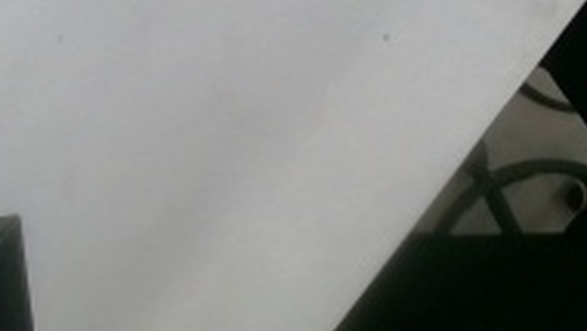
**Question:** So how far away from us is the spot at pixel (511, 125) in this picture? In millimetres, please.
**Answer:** Approximately 895 mm.

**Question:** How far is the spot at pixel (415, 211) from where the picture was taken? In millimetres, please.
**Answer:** That's 267 mm.

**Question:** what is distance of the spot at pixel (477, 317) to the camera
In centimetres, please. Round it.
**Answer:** Approximately 38 cm.

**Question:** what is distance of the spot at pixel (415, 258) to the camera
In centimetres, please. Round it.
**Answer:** Estimated at 42 cm.

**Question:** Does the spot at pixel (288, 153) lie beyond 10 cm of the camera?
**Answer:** yes

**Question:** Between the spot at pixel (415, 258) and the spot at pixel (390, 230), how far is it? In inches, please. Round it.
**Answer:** Approximately 7 in.

